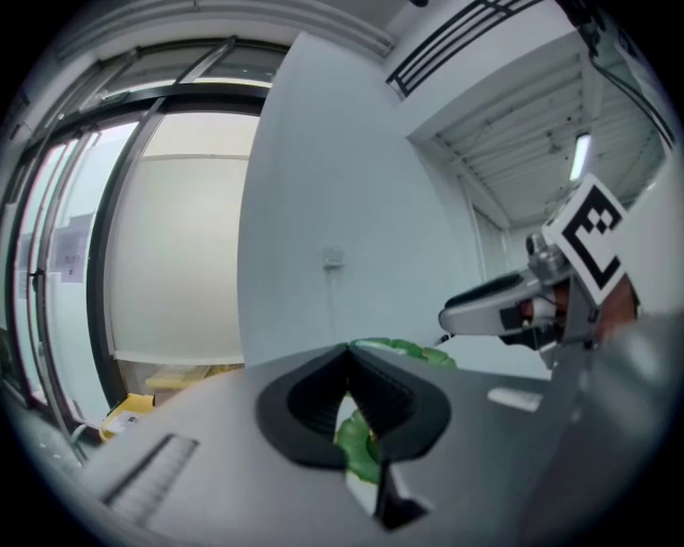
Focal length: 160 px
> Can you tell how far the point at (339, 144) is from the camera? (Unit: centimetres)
78.2 cm.
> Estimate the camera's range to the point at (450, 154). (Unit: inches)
Approximately 57.4 in.
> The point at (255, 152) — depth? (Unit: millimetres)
Estimated at 542 mm.
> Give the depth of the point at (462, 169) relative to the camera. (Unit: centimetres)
Its depth is about 162.1 cm.
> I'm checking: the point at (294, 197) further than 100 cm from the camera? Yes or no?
No
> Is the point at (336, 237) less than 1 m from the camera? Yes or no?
Yes
